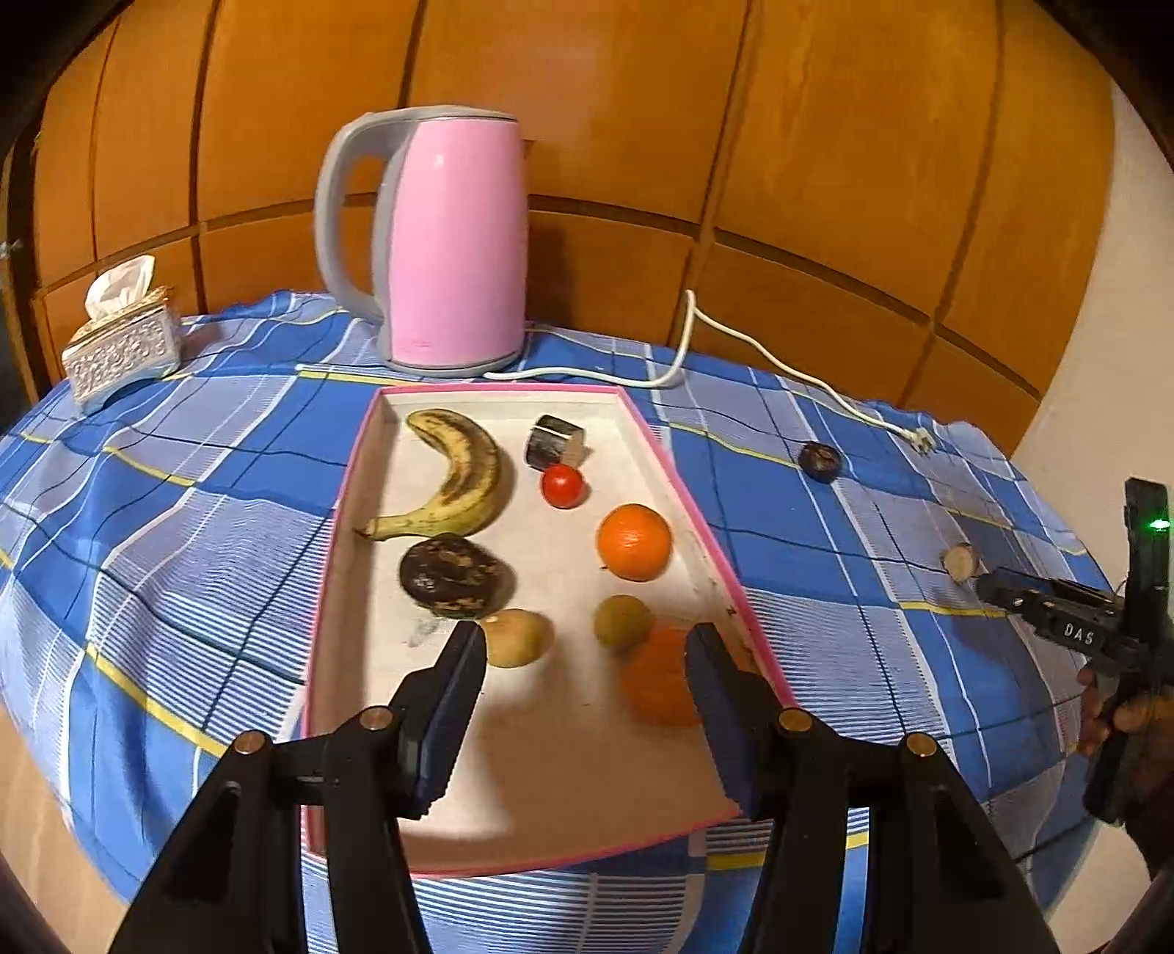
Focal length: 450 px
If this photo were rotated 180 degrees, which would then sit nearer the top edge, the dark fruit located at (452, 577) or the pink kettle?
the dark fruit

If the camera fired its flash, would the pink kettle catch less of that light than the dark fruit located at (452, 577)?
yes

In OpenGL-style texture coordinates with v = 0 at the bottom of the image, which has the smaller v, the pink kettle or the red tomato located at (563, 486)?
the red tomato

